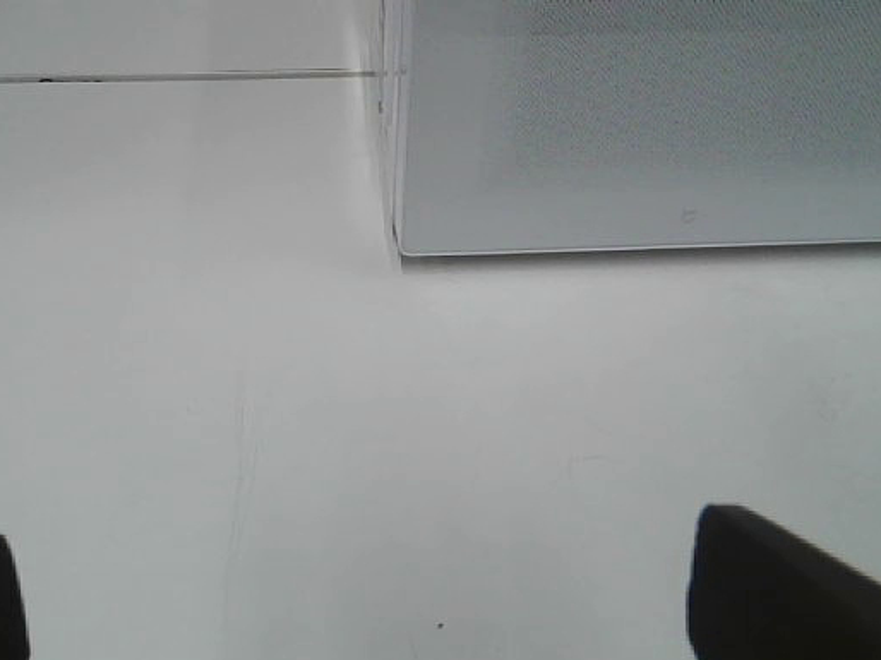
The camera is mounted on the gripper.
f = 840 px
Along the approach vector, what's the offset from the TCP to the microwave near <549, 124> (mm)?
Approximately 374 mm
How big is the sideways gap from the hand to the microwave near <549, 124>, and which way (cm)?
10.7 cm right
